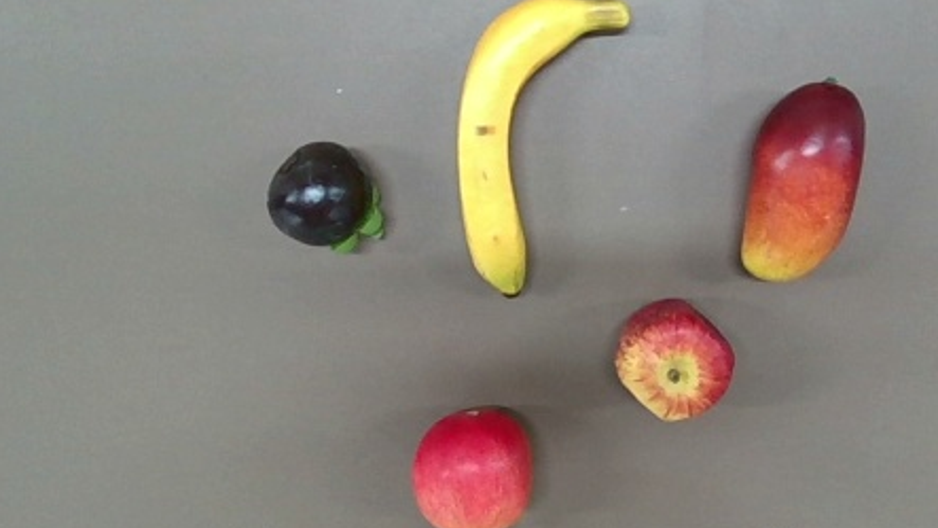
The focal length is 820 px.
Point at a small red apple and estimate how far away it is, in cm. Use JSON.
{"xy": [674, 361], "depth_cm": 47.9}
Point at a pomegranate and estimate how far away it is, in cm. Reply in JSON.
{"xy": [471, 467], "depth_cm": 49.3}
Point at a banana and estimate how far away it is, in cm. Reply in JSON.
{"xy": [540, 24], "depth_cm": 47.0}
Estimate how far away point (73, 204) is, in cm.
53.0
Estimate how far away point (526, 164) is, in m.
0.520
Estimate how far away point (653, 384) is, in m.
0.479
